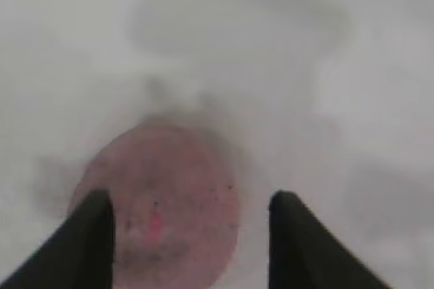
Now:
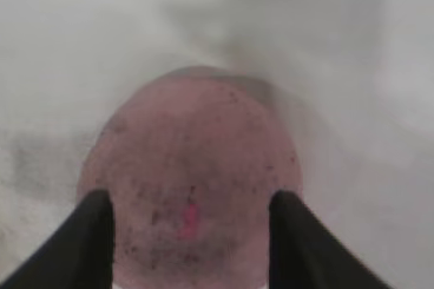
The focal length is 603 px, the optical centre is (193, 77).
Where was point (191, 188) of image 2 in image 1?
[155, 204]
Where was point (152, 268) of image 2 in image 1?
[125, 268]
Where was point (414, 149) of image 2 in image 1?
[327, 184]
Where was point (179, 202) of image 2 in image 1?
[146, 214]
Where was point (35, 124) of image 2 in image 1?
[29, 166]
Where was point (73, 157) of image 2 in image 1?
[59, 194]
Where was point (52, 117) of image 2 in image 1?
[43, 160]
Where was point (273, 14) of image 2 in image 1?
[219, 80]
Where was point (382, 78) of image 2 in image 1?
[302, 129]
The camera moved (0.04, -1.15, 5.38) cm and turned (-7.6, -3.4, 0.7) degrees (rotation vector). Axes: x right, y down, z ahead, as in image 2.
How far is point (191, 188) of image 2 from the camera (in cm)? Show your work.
In image 1: (155, 204)
Lens distortion: small
Corrected for the turn = (155, 204) rotated by (7.6, 3.4, -0.7) degrees = (192, 122)
Disparity in y = 122 - 188 = -66 px
Pixels from centre = 122 - 77 = 45 px
Depth = (focal length * move down - pixels from centre * move ahead) / disparity = (603 * (-1.15) - 45 * 5.38) / (-66) = (-693.45 - 242.1) / (-66) = -935.55 / (-66) = 14.2 cm
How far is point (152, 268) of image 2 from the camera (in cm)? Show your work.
In image 1: (125, 268)
Lens distortion: small
Corrected for the turn = (125, 268) rotated by (7.6, 3.4, -0.7) degrees = (164, 183)
Disparity in y = 183 - 268 = -85 px
Pixels from centre = 183 - 77 = 106 px
Depth = (focal length * move down - pixels from centre * move ahead) / disparity = (603 * (-1.15) - 106 * 5.38) / (-85) = (-693.45 - 570.28) / (-85) = -1263.73 / (-85) = 14.9 cm
